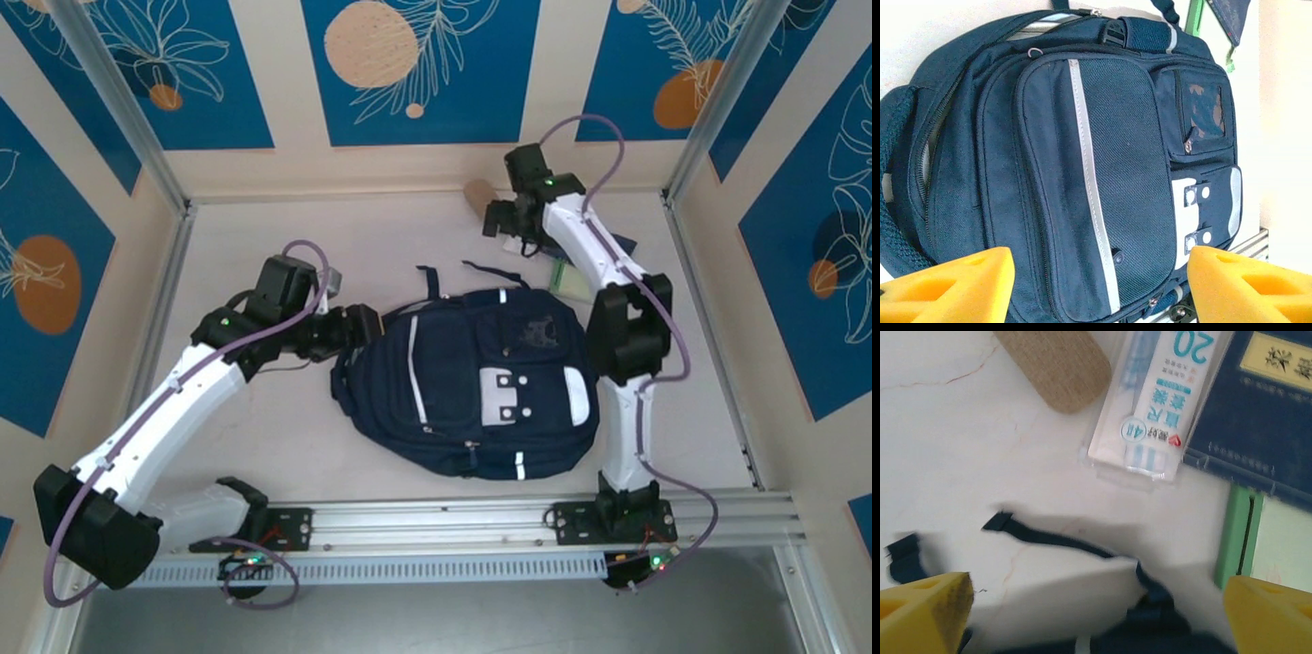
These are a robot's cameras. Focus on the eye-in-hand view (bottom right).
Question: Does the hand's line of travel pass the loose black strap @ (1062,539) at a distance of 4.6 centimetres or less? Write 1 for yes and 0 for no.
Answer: 0

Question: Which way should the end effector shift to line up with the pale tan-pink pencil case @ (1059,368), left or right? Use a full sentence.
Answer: From the hand's current position, the pale tan-pink pencil case @ (1059,368) is to the left.

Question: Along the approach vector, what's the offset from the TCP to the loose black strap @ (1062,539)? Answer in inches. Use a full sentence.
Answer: The approach depth from the fingertips to the loose black strap @ (1062,539) is about 4.6 inches.

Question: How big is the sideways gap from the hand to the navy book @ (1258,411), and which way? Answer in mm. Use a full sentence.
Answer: Taken left-right from the claw, the navy book @ (1258,411) is located 123 millimetres to the right.

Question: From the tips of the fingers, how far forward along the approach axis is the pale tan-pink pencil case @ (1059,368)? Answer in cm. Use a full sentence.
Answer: Along where the gripper points, the separation between its tips and the pale tan-pink pencil case @ (1059,368) is 17.2 centimetres.

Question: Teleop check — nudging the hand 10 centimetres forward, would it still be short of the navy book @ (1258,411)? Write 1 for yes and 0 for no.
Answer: 1

